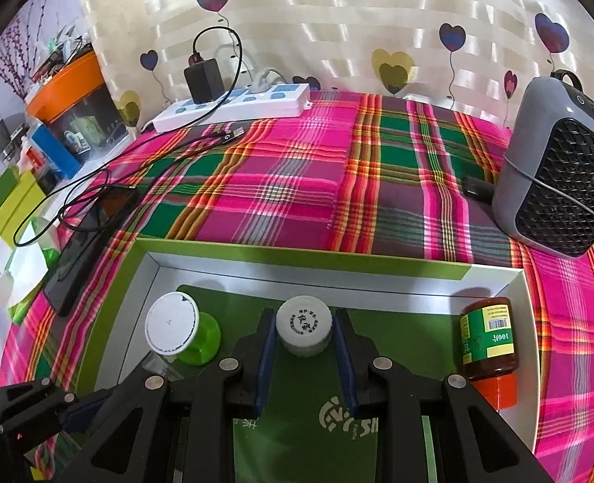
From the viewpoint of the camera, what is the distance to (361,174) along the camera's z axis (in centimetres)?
20.6

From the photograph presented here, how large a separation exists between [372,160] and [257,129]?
5.67 inches

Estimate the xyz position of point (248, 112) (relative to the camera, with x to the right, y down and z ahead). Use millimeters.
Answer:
(-65, -172, 296)

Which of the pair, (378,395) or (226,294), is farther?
(226,294)

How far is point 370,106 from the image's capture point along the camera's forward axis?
29.8 cm

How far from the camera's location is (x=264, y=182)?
0.205m

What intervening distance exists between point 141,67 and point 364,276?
0.514m

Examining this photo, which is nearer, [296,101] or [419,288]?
[419,288]

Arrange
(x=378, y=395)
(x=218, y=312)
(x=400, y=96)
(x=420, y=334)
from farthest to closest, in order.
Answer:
(x=400, y=96)
(x=218, y=312)
(x=420, y=334)
(x=378, y=395)

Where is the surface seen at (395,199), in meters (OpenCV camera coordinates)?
(0.075, -0.033, 0.179)

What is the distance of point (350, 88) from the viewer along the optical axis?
334 mm

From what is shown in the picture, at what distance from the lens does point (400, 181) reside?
0.196m

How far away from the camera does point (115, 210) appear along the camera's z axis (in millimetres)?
214

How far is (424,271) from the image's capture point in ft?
0.366

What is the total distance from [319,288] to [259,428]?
8.6 centimetres

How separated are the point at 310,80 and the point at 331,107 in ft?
0.297

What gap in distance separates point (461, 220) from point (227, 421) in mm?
192

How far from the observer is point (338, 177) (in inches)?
8.03

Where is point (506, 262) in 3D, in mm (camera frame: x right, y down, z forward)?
(152, 13, 133)

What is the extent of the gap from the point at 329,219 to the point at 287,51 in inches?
12.14

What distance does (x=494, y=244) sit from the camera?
142 mm

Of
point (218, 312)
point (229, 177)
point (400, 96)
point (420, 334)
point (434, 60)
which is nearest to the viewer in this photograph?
point (420, 334)
